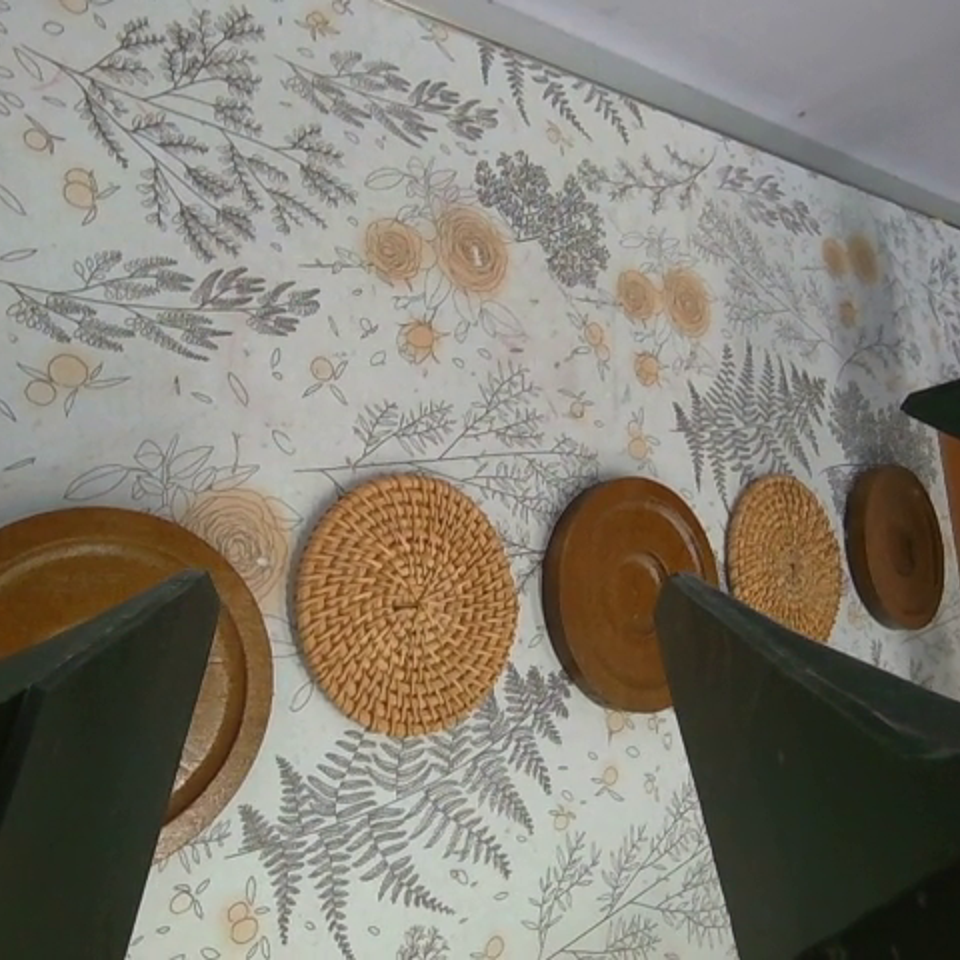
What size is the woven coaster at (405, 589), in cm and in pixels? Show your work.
Physical span ≈ 9.7 cm
Opposite edges: (374, 480), (436, 729)
Span in pixels = √((436 − 374)² + (729 − 480)²) = 257 px
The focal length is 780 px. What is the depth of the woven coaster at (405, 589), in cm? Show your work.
Depth = focal length × physical span / span in pixels = 780 × 9.7 / 257 = 29.4 cm
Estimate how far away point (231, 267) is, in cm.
28.0
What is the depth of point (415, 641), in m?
0.296
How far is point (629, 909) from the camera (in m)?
0.346
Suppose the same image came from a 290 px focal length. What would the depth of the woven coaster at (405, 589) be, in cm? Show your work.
Depth = focal length × physical span / span in pixels = 290 × 9.7 / 257 = 10.9 cm
